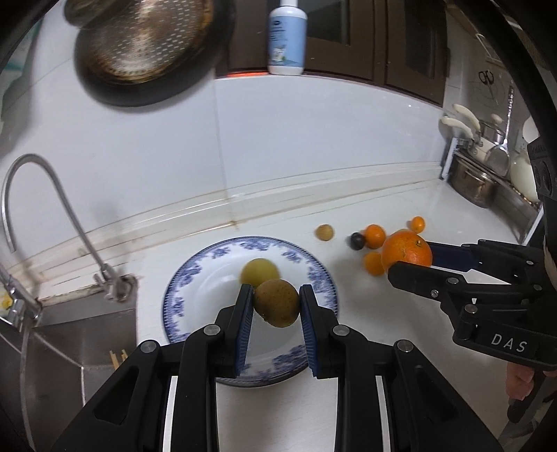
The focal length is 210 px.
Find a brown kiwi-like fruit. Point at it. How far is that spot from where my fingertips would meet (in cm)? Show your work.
Where the fingertips would meet: pixel (275, 291), depth ≈ 13.1 cm
Brown kiwi-like fruit: pixel (277, 300), depth ≈ 11.1 cm
Ahead = object depth - fingertip depth = 11.1 - 13.1 = -2.0 cm
Right of the fingertips ≈ 0.1 cm
Down from the fingertips ≈ 0.0 cm
Straight-line distance = √(ahead² + right² + down²) = √((-2.0)² + 0.1² + 0.0²) = 2.0 cm
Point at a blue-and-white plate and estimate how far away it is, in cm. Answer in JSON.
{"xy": [205, 284], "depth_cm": 27.2}
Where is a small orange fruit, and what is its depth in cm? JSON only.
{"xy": [374, 234], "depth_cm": 31.2}
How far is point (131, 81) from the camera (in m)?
0.16
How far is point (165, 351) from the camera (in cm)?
7.0
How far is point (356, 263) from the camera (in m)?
0.31
